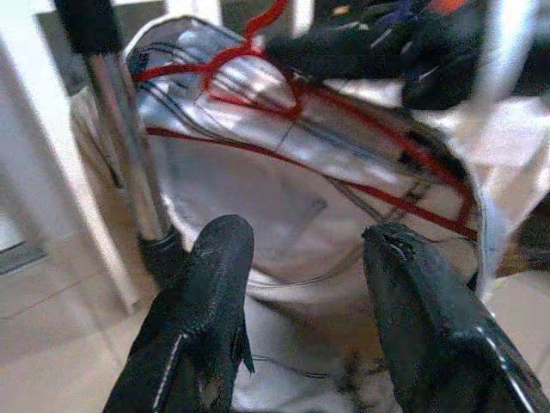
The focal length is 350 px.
Question: At what distance from the camera does pixel (424, 294) appear (cm)? Just the number.
Answer: 6.8

Question: At what distance from the camera does pixel (73, 290) appear (cm)? Just the number.
Answer: 98.5

Question: At what distance from the camera does pixel (415, 259) appear (cm)? Just the number.
Answer: 7.0

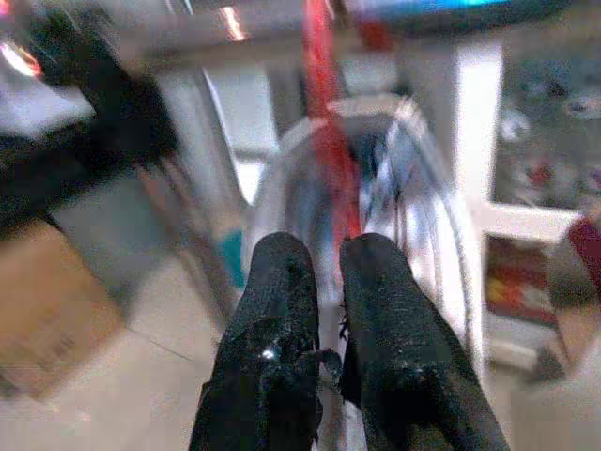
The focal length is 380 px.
Question: At what distance from the camera does pixel (495, 63) appear (cm)? Just the number.
Answer: 54.5

Question: At what distance from the camera does pixel (370, 288) appear (cm)? Just the number.
Answer: 7.1

Question: At what distance from the camera does pixel (350, 251) appear (cm)? Just the number.
Answer: 8.6

